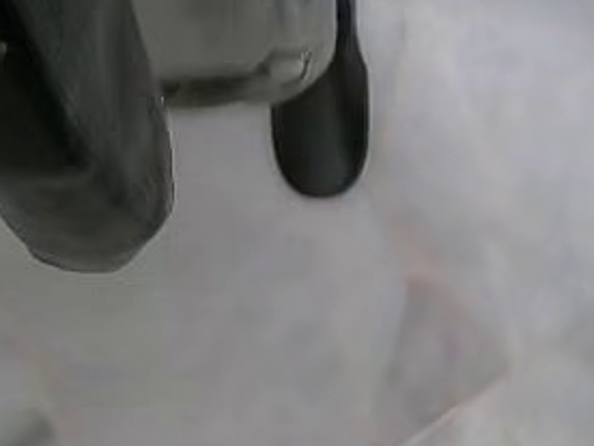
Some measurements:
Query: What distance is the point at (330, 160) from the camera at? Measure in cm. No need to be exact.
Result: About 61 cm from the camera.
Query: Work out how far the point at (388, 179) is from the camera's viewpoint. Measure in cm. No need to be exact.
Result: 62 cm.
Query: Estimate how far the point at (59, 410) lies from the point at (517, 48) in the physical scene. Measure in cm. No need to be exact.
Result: Best guess: 43 cm.
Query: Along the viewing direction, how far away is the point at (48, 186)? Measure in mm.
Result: Roughly 77 mm from the viewpoint.
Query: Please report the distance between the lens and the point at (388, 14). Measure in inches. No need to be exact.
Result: Approximately 25 in.
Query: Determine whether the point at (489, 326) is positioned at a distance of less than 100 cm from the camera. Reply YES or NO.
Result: YES
